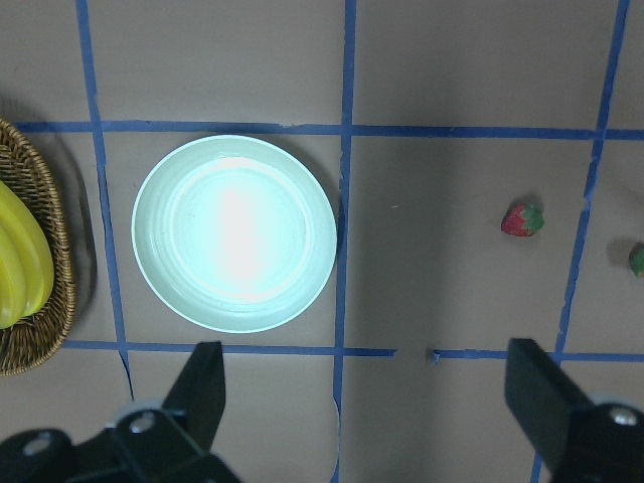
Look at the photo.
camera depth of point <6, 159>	44.8 cm
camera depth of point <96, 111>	44.3 cm
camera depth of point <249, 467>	56.2 cm
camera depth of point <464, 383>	52.4 cm
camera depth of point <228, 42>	42.3 cm
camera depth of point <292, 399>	53.3 cm
